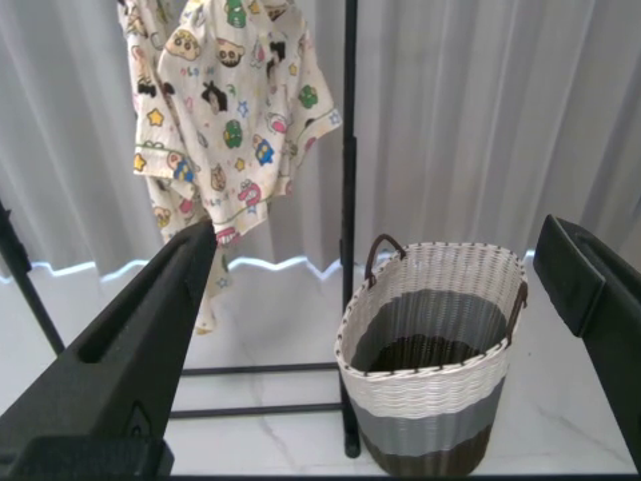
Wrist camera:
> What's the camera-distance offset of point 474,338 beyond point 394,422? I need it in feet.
Depth difference is 1.2 ft.
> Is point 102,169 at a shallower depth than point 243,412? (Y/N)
N
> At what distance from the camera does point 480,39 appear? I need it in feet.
I'd say 4.2 ft.
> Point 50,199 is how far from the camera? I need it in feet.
The depth is 5.1 ft.
